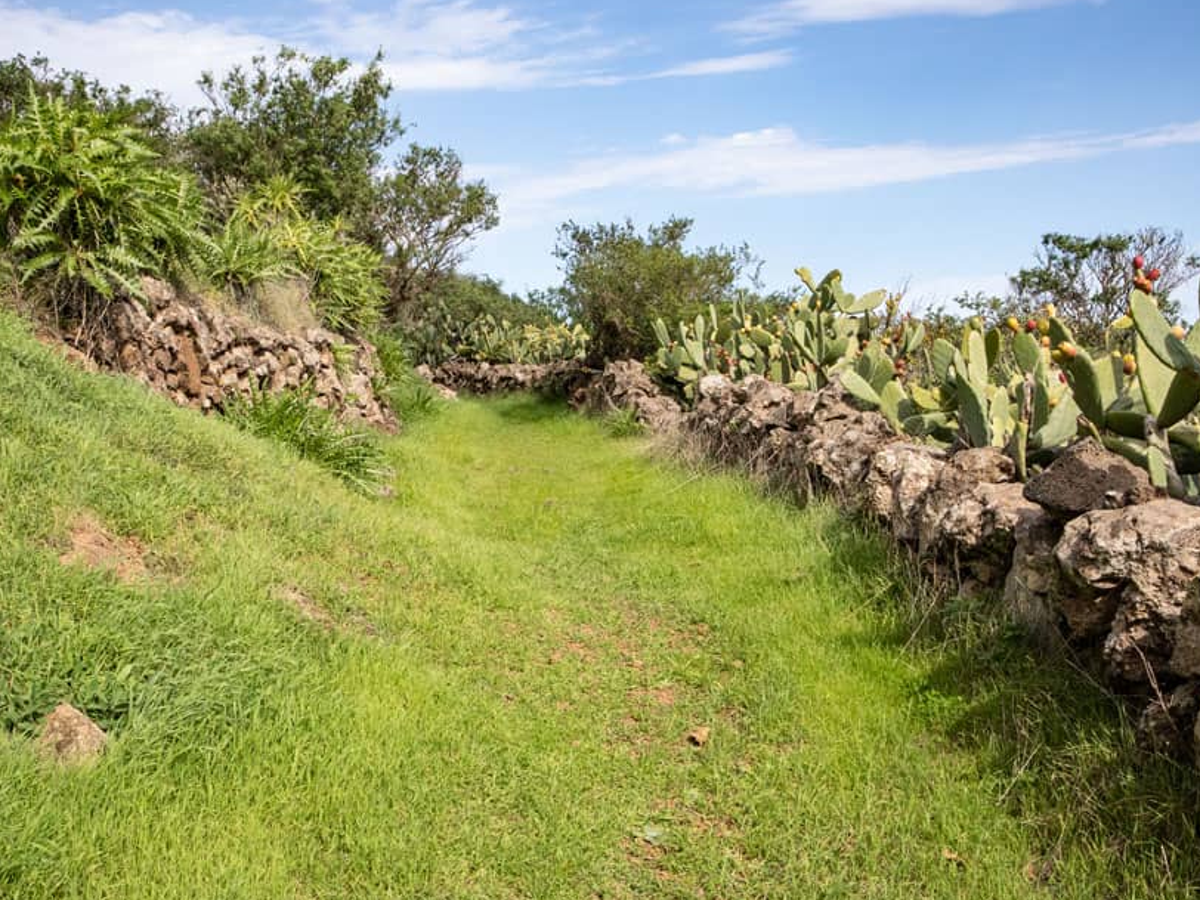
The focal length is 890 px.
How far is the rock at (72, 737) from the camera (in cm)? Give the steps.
Endpoints: (44, 718), (103, 752)
True size ≈ 25.9 cm
Size in pixels = √((103 − 44)² + (752 − 718)²) = 68 px
Distance = focal length × true size / size in pixels = 890 × 25.9 / 68 = 339.0 cm
